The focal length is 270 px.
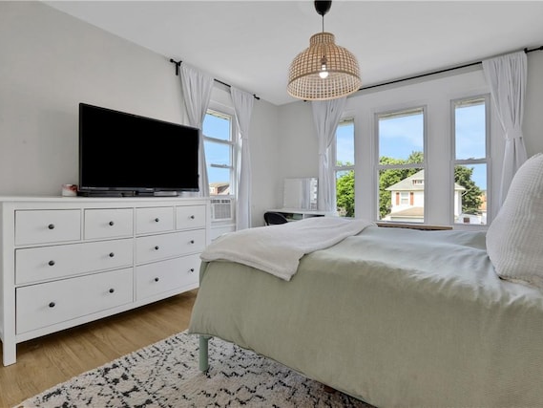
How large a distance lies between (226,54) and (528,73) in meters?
3.27

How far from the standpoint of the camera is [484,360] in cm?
75

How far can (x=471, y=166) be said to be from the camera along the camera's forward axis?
3.35m

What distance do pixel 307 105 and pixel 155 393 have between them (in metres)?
4.14

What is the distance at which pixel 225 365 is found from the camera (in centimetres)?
157

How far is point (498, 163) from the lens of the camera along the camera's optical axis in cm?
315

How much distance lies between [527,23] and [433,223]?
2162 mm

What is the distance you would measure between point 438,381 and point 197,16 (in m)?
2.90

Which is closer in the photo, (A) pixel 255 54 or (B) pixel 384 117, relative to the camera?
(A) pixel 255 54

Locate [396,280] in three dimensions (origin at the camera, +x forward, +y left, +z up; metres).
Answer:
(0.93, -0.42, -0.26)

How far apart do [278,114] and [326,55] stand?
3.02 m

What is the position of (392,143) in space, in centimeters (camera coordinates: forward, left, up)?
(386, -170, 84)

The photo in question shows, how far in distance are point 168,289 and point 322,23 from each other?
2764 mm

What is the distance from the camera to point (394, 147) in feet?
12.6

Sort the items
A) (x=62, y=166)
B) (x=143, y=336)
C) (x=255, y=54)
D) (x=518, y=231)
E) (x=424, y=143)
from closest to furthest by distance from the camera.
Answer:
1. (x=518, y=231)
2. (x=143, y=336)
3. (x=62, y=166)
4. (x=255, y=54)
5. (x=424, y=143)

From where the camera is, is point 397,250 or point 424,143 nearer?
point 397,250

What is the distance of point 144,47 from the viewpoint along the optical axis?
286cm

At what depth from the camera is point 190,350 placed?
1.74m

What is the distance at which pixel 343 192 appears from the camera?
4.23 m

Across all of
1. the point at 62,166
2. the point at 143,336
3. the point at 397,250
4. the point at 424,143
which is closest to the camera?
the point at 397,250

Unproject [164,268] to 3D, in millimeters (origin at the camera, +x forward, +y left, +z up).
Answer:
(2410, 940, -563)

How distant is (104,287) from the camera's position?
6.64 feet

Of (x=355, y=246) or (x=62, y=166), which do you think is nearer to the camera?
(x=355, y=246)
